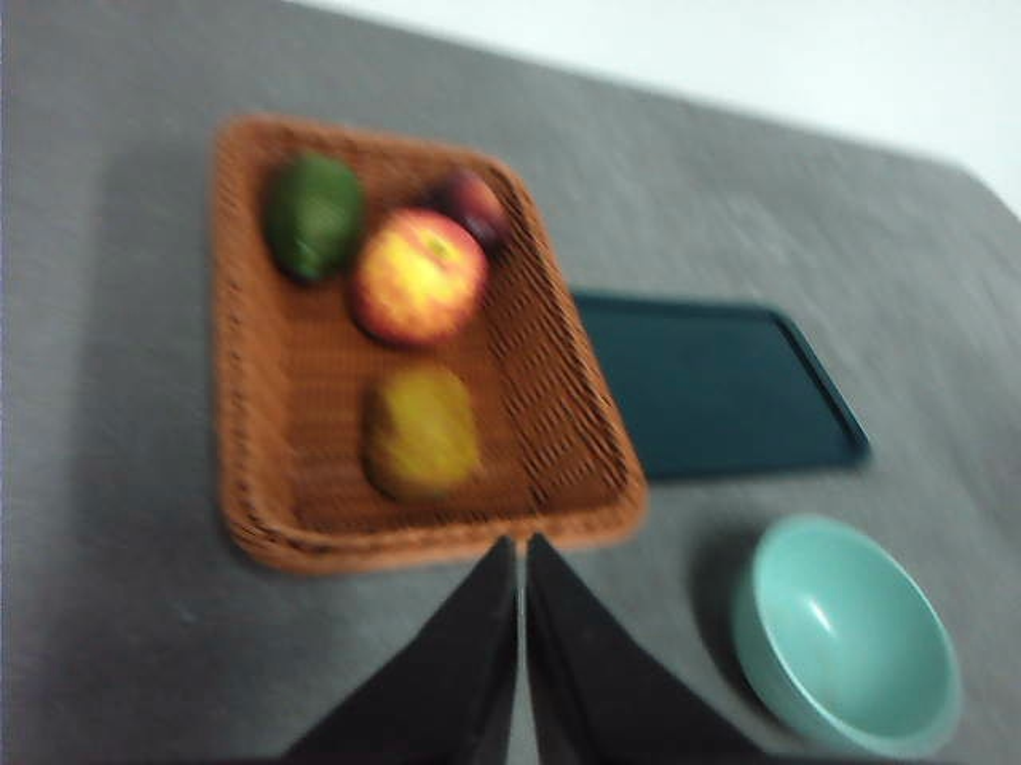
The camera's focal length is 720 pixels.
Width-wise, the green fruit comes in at 0.05 meters.
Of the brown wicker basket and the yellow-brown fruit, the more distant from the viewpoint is the yellow-brown fruit.
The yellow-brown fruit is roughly 0.05 meters across.
